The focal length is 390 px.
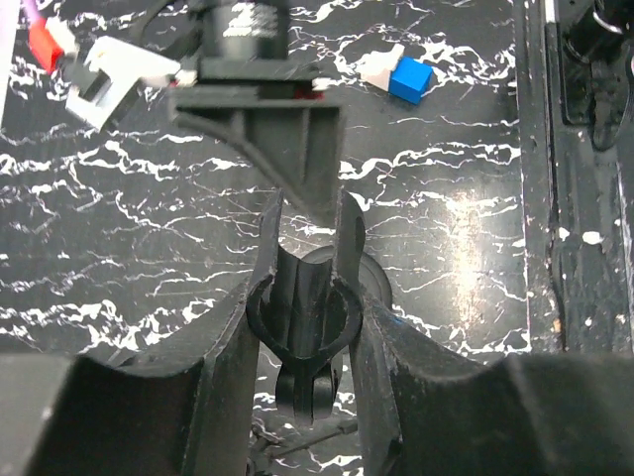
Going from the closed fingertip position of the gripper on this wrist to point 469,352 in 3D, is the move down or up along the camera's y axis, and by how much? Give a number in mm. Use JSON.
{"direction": "down", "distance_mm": 102}

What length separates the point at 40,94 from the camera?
0.56m

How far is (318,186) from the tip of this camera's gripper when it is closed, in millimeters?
113

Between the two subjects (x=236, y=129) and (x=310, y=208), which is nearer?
(x=236, y=129)

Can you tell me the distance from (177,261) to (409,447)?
458 mm

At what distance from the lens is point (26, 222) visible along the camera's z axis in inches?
20.79

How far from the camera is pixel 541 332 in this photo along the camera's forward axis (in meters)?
0.41

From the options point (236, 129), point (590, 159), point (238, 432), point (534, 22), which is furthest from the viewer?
point (534, 22)

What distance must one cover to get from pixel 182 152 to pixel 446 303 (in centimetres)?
37.7

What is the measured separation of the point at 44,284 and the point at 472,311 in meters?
0.54

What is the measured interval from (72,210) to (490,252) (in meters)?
0.53

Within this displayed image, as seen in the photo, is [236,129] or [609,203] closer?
[236,129]

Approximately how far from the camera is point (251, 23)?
0.729 ft

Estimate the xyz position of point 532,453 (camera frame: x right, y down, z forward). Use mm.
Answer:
(20, 19, 34)

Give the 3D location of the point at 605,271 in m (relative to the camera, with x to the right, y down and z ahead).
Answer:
(0.318, 0.032, 0.412)

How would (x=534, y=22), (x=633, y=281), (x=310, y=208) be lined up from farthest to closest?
(x=534, y=22) → (x=633, y=281) → (x=310, y=208)

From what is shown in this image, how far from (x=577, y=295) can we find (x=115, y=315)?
0.54 meters

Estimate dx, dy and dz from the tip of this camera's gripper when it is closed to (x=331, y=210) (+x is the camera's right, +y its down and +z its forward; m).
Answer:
(0.016, -0.038, 0.107)

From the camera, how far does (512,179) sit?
0.44 metres

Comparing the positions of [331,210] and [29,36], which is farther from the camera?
[29,36]

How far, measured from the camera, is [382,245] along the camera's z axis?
45.0 centimetres

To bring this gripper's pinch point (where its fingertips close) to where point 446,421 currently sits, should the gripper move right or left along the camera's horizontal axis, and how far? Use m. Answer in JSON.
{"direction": "right", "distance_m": 0.020}

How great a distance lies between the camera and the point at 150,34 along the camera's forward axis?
21.45 inches

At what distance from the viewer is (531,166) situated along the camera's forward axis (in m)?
0.44

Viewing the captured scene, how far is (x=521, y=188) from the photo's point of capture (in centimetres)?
43.6

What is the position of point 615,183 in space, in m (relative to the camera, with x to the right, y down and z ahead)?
(0.338, -0.063, 0.423)

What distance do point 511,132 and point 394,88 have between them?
5.72 inches
